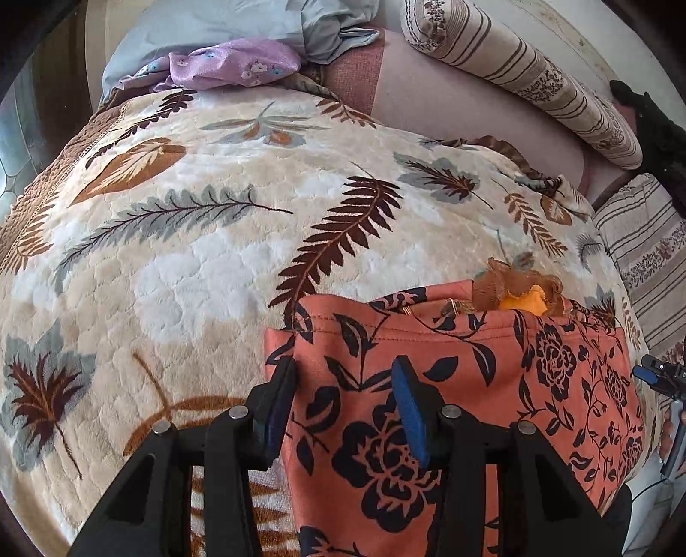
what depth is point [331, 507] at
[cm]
9.2 centimetres
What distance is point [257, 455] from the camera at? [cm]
6.5 centimetres
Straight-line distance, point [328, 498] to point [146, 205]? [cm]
27.8 centimetres
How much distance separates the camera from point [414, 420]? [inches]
3.1 inches
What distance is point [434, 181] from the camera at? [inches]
12.6 inches
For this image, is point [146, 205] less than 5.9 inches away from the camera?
No
